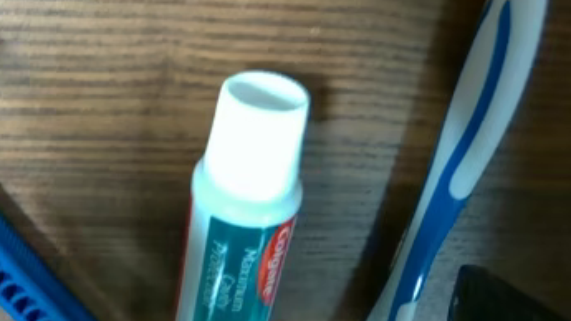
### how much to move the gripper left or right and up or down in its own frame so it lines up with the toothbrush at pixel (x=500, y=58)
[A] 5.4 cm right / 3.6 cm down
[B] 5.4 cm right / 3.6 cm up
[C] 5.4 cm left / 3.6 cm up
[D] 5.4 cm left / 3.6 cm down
B

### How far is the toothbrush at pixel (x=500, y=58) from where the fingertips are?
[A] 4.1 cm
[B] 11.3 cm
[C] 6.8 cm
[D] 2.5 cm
C

